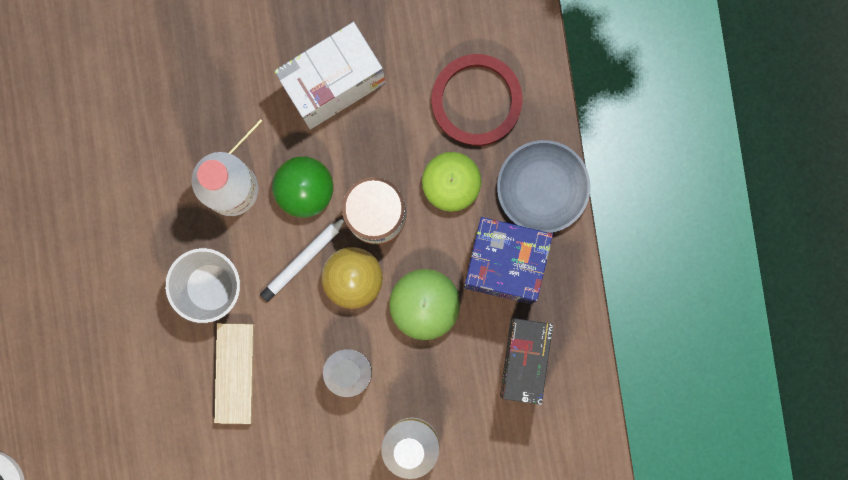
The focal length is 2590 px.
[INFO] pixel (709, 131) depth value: 362 cm
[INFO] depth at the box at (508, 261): 264 cm
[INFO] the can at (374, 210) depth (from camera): 272 cm
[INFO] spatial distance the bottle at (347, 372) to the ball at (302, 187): 21 cm
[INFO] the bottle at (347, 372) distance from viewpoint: 273 cm
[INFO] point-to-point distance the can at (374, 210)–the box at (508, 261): 17 cm
